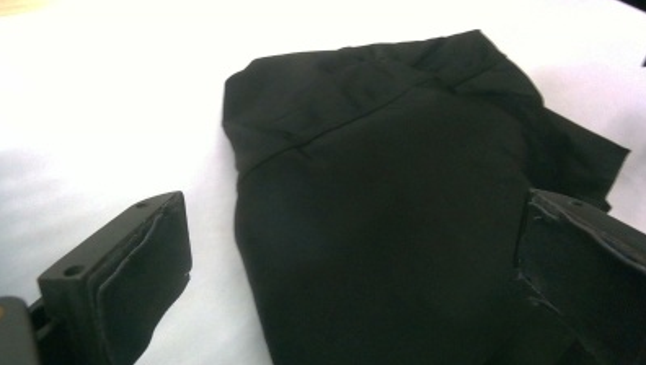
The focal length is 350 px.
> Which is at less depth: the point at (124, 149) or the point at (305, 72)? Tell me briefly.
The point at (124, 149) is in front.
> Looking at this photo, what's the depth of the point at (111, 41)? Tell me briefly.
Estimated at 25.1 centimeters.
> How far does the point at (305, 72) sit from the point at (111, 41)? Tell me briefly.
It's about 14.5 centimeters.
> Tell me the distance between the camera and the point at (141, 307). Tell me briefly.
Roughly 6.7 centimeters from the viewpoint.
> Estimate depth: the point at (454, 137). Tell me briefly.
Maybe 21.9 centimeters.
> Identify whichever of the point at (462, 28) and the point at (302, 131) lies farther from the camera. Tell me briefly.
The point at (462, 28) is further.
